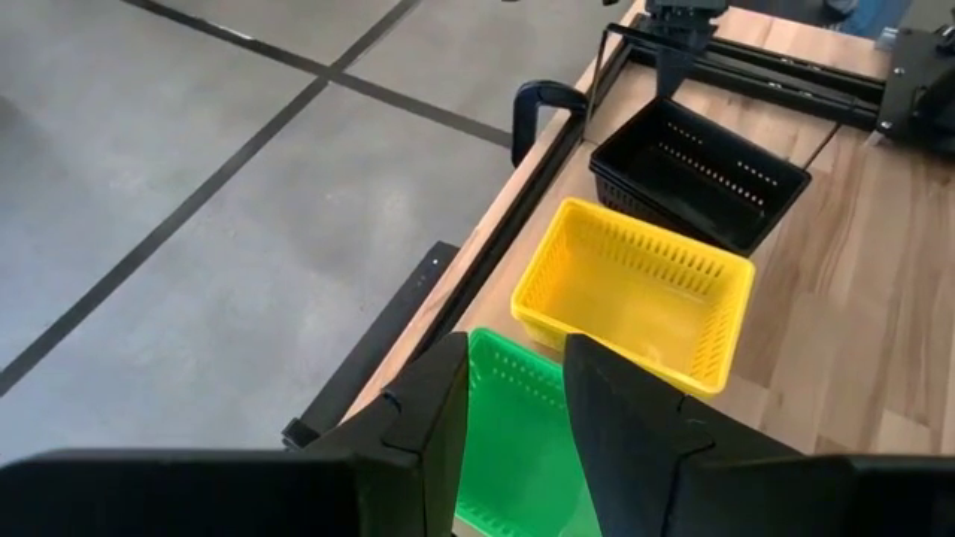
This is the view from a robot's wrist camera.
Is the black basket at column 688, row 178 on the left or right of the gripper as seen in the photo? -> Right.
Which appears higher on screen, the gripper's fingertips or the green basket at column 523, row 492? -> The gripper's fingertips.
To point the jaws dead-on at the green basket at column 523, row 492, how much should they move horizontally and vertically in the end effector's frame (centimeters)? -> Right 2.0 centimeters and down 21.6 centimeters.
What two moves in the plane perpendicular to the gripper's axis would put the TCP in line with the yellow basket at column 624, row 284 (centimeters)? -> Right 11.5 centimeters and down 10.0 centimeters.
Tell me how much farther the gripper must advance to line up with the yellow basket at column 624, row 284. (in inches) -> 11.9 inches.
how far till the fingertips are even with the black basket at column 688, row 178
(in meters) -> 0.393 meters.
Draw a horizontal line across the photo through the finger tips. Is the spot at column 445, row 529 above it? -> No.
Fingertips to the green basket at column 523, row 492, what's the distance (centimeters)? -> 28.1 centimeters.
